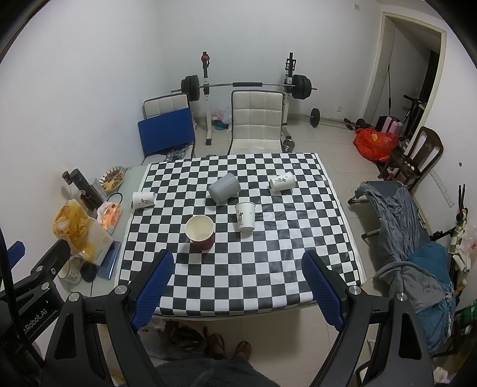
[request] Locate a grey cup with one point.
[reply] (224, 188)
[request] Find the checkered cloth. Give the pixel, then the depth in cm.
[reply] (268, 268), 56.6 centimeters
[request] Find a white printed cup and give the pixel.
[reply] (245, 216)
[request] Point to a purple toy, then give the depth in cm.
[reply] I can't find the purple toy in this picture.
